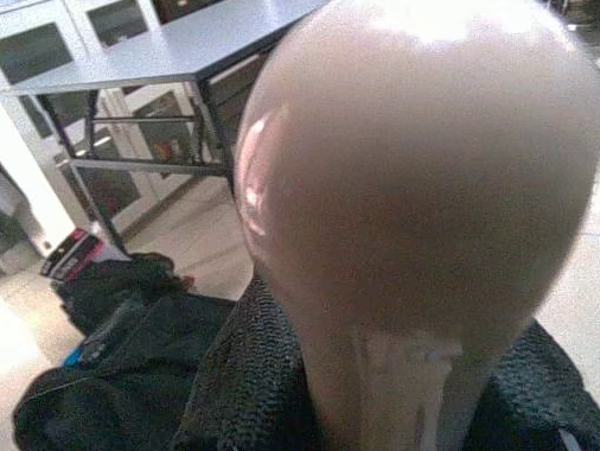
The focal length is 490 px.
which nearer point (535,2) vs point (13,2): Point (535,2).
dist point (95,50) to point (246,363): 1705 millimetres.
nearer to lens (point (578,401) / point (95,50)): Point (578,401).
point (13,2) ↔ point (593,170) distance: 1623 millimetres.
